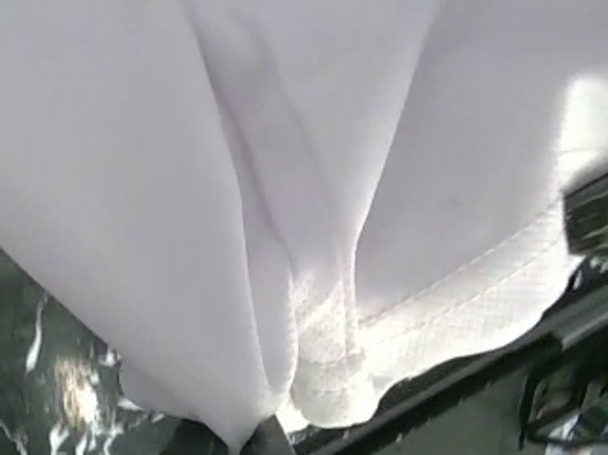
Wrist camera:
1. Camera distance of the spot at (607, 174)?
The camera sees the spot at (607, 174) at a depth of 17.1 cm.
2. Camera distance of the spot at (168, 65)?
The camera sees the spot at (168, 65) at a depth of 19.7 cm.
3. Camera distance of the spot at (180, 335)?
The camera sees the spot at (180, 335) at a depth of 14.0 cm.
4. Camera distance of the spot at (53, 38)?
The camera sees the spot at (53, 38) at a depth of 19.2 cm.
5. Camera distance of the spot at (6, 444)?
The camera sees the spot at (6, 444) at a depth of 26.7 cm.
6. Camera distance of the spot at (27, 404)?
The camera sees the spot at (27, 404) at a depth of 26.5 cm.
